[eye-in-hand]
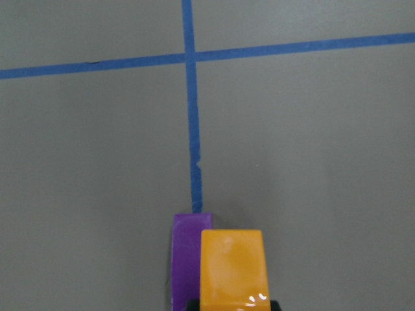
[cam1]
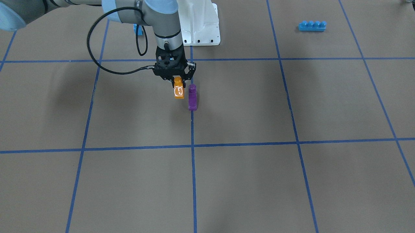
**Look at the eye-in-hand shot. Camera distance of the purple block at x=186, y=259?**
Its depth is about 218 mm.

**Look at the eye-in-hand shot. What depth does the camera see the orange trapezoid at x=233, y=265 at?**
That's 151 mm.

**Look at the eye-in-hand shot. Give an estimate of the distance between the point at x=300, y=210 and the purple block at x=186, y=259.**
Looks like 105 mm.

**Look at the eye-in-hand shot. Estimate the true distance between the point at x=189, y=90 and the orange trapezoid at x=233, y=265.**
About 176 mm, straight-line.

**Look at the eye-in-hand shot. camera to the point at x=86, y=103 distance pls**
Maybe 285 mm.

